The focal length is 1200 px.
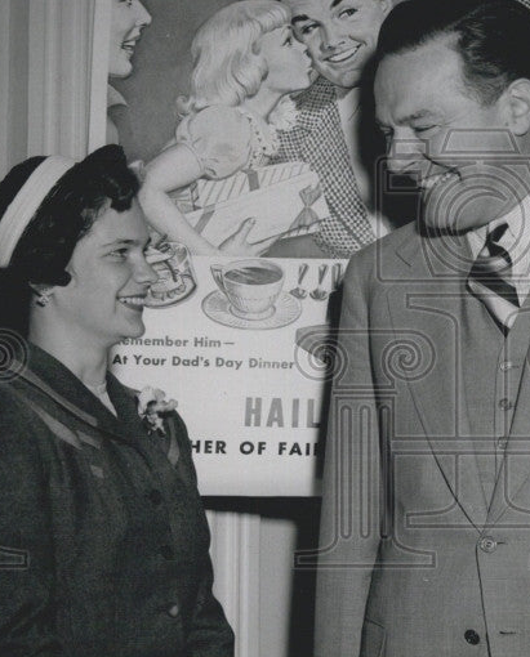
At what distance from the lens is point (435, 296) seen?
6.45 feet

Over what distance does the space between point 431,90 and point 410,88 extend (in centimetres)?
4

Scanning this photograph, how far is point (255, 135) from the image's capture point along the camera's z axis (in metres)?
2.16

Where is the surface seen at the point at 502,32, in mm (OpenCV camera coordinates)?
(398, -496, 1997)

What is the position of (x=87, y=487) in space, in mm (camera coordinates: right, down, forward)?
(-288, 259, 1964)

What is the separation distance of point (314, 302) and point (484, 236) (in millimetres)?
333

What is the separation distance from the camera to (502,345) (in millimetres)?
1872

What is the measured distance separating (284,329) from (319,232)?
183mm

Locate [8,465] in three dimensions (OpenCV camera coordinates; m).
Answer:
(-0.42, 0.22, 1.98)

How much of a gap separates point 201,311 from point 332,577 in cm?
52

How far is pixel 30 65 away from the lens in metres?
2.20

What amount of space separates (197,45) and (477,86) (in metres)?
0.52

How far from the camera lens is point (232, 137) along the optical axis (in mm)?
2166

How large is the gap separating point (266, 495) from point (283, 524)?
0.07 metres

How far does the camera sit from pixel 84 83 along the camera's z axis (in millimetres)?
2186

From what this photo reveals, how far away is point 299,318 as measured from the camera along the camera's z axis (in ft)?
6.93

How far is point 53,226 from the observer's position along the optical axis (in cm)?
207

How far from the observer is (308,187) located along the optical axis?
214cm
